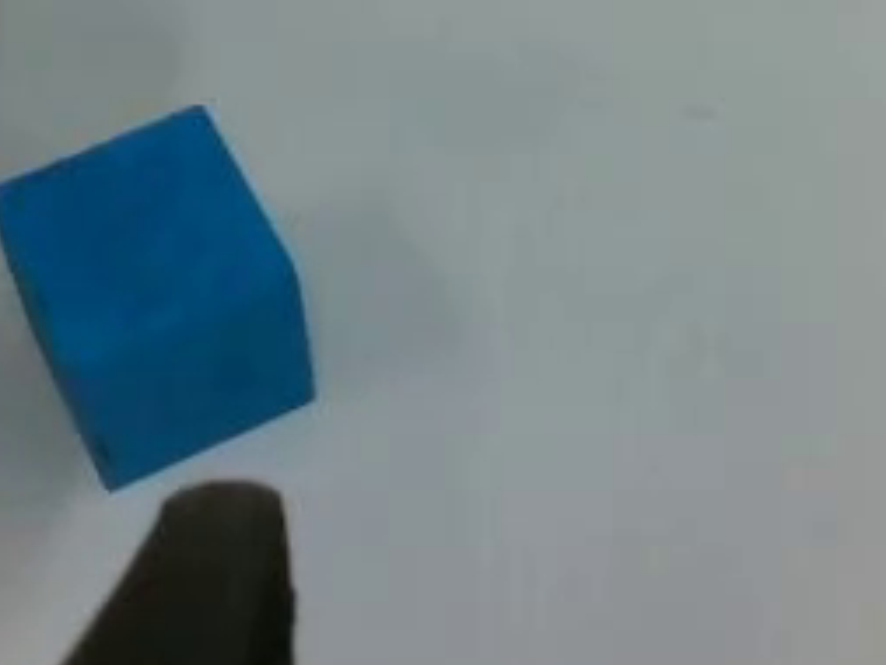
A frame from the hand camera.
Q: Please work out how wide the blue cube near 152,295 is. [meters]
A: About 0.051 m.
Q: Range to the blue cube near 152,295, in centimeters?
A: About 41.6 cm.
